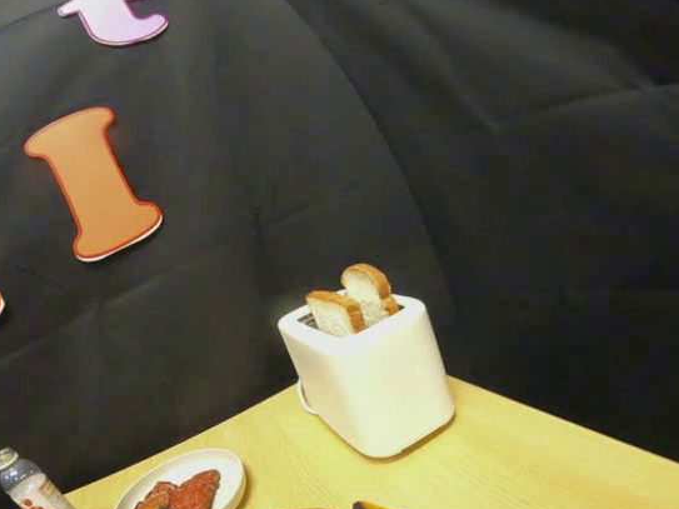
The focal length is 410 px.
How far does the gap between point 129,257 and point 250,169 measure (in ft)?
0.914

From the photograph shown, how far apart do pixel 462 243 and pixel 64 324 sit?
0.738 m

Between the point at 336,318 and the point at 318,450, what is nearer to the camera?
the point at 336,318

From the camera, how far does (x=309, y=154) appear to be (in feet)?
2.436

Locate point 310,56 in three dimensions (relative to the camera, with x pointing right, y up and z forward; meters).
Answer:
(-0.034, 0.482, 0.760)

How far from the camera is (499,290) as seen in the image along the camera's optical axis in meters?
0.719

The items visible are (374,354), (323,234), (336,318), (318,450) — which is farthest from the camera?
(323,234)

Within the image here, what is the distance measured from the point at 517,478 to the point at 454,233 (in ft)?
1.779

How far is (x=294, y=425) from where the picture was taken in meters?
0.526

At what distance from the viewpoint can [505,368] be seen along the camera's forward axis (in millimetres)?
751

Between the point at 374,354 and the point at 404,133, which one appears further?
the point at 404,133

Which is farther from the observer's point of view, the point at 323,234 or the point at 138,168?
the point at 323,234

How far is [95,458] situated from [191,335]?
0.334m

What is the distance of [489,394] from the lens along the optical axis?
17.16 inches

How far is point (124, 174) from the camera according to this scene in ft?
2.019

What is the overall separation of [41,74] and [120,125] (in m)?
0.230

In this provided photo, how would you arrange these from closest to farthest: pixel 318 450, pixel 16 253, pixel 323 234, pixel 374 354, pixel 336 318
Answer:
pixel 374 354 → pixel 336 318 → pixel 318 450 → pixel 16 253 → pixel 323 234

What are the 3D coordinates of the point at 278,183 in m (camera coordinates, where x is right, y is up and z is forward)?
(-0.106, 0.150, 0.720)

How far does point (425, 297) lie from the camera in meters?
0.828

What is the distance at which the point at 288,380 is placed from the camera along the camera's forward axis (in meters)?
0.728

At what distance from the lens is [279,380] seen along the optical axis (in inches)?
28.36

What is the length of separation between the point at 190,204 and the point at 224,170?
95 millimetres

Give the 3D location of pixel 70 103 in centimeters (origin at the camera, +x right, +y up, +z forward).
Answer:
(-45.8, 35.1, 57.2)
